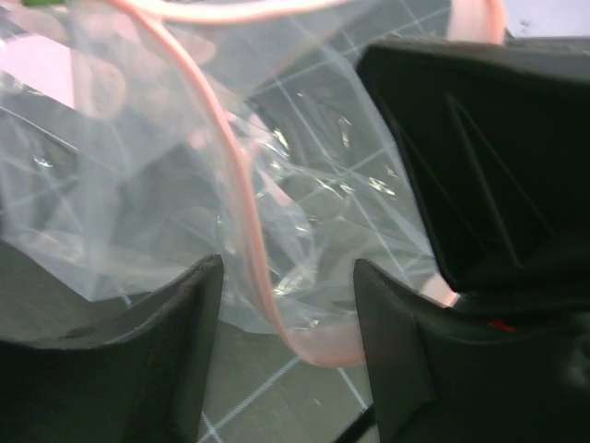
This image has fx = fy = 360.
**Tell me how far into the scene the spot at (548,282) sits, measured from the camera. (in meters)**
Approximately 0.078 m

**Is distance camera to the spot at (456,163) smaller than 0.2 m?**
Yes

